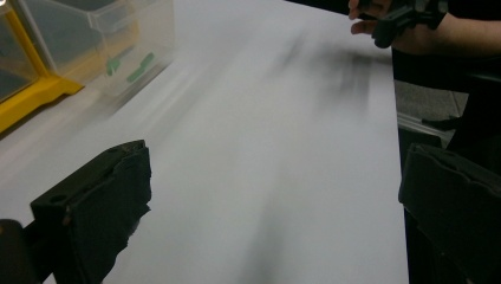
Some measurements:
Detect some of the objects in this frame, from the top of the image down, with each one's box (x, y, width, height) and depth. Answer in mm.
clear plastic bin: [18, 0, 156, 93]; 221 mm
yellow frame: [0, 9, 83, 124]; 249 mm
green plastic piece: [141, 52, 14, 17]; 279 mm
green plastic piece: [106, 58, 15, 18]; 227 mm
green plastic piece: [126, 66, 19, 17]; 273 mm

